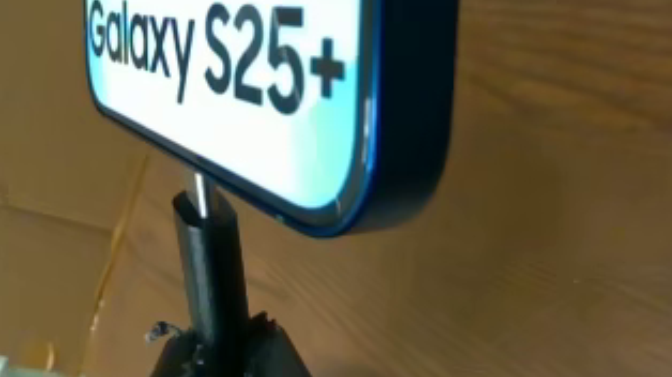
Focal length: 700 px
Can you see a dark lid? no
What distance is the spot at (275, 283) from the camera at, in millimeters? 602 mm
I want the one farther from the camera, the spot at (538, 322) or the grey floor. I don't see any grey floor in this image.
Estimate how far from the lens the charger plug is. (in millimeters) 86 mm
